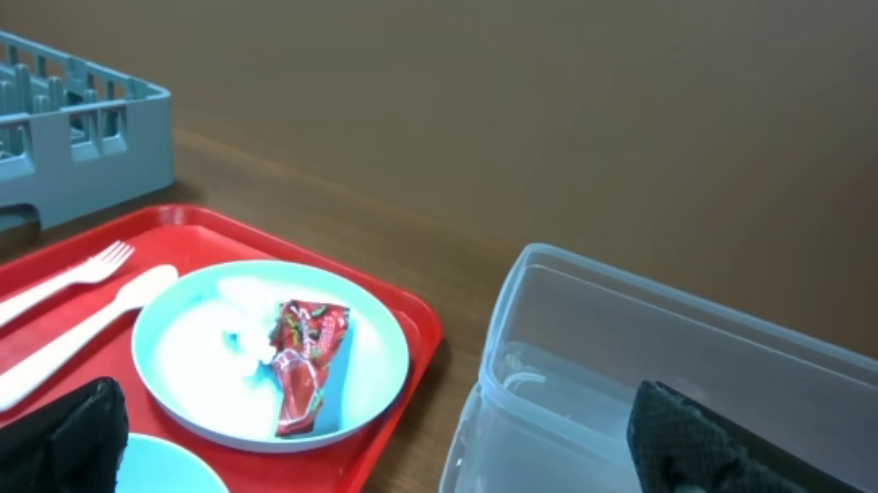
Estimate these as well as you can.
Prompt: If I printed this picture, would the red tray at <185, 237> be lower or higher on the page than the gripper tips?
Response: higher

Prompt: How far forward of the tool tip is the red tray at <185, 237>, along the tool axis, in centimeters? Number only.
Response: 35.7

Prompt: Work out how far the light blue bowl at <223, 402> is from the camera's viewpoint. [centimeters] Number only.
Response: 31.6

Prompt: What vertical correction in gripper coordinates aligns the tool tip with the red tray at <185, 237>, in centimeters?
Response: 15.1 down

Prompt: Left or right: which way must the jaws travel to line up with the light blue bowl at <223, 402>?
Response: left

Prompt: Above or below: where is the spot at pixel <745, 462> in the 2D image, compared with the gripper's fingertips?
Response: below

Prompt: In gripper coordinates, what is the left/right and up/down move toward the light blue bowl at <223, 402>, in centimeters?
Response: 9.4 left and 16.5 down

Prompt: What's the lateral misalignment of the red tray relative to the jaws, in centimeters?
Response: 17.9 left

